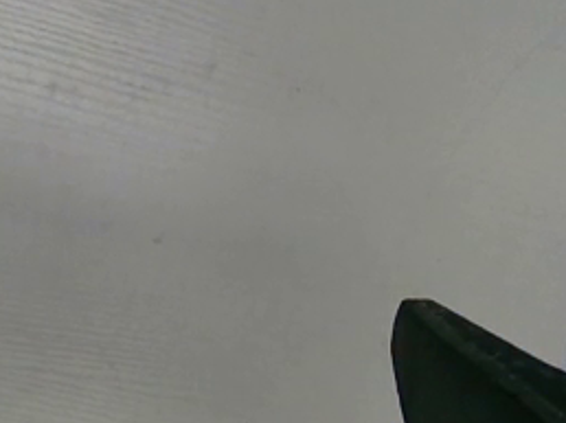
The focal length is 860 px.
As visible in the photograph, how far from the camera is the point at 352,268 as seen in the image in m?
0.382

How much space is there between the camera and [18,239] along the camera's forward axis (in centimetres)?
33.7

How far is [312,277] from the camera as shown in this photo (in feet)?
1.236

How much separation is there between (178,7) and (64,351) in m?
0.149

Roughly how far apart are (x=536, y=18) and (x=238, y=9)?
0.445 ft

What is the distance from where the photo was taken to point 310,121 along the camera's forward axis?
36.8 centimetres

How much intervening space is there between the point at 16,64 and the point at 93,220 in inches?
2.73

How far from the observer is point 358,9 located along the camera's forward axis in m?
0.368

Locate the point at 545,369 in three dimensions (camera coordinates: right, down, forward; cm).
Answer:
(3.2, 1.9, 11.0)

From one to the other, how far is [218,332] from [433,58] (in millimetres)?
150

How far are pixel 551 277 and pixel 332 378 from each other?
0.113m

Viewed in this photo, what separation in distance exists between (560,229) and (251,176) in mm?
149

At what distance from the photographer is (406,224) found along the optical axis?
0.387 meters

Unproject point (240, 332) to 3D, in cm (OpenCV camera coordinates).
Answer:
(-1.9, 5.2, 37.0)

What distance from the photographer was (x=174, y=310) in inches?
14.15

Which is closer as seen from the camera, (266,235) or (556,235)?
(266,235)

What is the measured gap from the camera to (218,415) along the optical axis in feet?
1.218

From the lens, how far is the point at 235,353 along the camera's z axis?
37.0 cm

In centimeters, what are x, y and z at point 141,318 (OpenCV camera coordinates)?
(-6.0, 4.5, 35.6)
